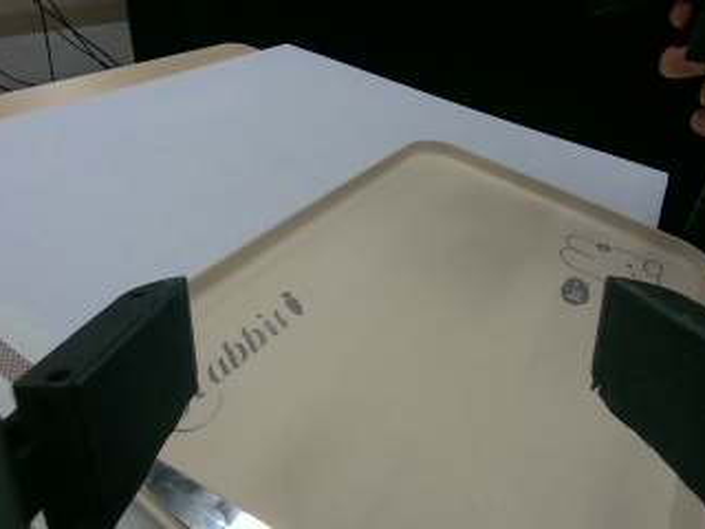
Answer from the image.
**distance from camera to the tray @ (419, 364)?**
about 25.9 cm

**From where the camera sits, does the blade @ (192, 501) lie nearer than the surface at (529, 153)?**
yep

**Range to the surface at (232, 150)?**
about 42.0 cm

